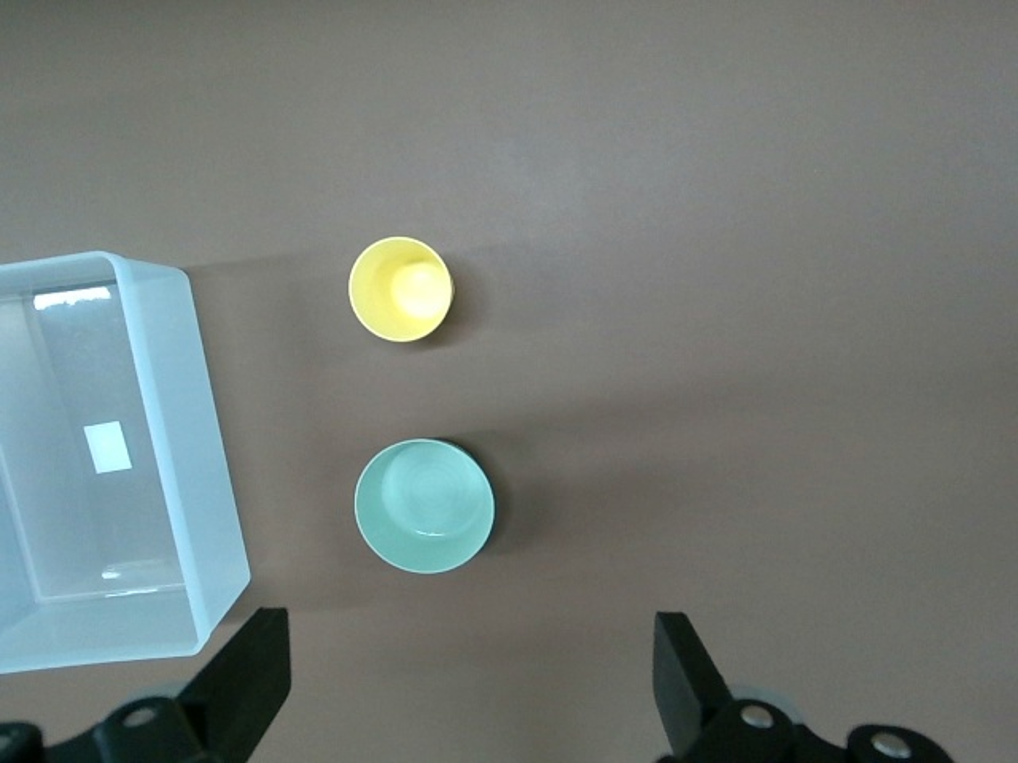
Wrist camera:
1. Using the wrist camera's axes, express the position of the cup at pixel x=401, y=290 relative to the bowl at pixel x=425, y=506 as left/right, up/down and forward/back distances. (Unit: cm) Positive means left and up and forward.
1.4, 19.3, -4.6
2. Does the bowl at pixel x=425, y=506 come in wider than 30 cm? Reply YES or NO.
NO
